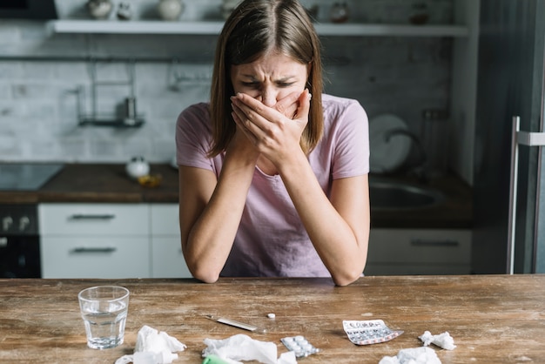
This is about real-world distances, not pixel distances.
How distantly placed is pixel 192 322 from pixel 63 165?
228 centimetres

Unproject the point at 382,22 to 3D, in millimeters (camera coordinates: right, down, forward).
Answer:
(528, -766, 3373)

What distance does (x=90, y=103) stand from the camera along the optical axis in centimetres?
343

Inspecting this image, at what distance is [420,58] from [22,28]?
1920mm

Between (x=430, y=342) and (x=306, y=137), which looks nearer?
(x=430, y=342)

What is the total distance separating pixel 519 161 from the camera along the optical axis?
2.09m

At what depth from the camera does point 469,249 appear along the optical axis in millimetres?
2697

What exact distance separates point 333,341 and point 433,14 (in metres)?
2.52

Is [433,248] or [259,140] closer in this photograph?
[259,140]

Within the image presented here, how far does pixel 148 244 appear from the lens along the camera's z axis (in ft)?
9.34

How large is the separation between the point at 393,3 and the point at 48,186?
1.80m

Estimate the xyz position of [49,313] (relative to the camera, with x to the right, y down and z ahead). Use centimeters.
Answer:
(-42, 25, 133)

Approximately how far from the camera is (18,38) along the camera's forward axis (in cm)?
338

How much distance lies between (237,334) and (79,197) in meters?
1.74

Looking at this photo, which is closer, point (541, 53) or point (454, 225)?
point (541, 53)

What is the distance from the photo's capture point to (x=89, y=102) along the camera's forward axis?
3.43 meters

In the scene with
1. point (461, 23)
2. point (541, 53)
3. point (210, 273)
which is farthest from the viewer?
point (461, 23)

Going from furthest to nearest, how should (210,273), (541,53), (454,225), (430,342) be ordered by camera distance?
(454,225), (541,53), (210,273), (430,342)

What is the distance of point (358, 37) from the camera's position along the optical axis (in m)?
3.39

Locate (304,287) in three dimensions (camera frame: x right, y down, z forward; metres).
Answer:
(0.07, 0.22, 1.48)

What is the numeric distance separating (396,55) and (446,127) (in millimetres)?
429

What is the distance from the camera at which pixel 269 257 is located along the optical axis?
1.77 metres

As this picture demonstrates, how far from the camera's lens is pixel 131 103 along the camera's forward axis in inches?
132
